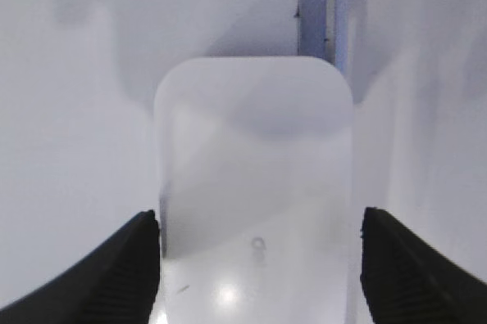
Question: Is the eraser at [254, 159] less than 1 cm from where the fingers end? Write 1 for yes and 0 for no.
Answer: 0

